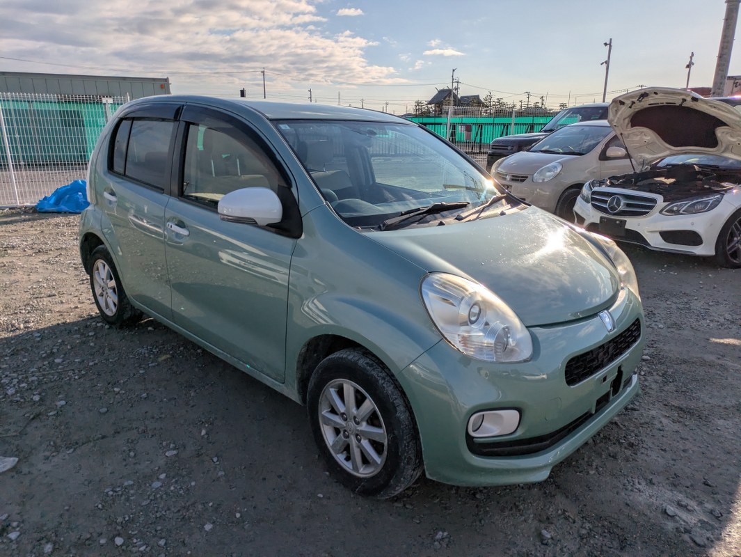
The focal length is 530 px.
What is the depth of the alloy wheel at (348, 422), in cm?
210.9
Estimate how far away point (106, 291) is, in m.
3.658
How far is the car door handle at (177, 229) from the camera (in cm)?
271.3
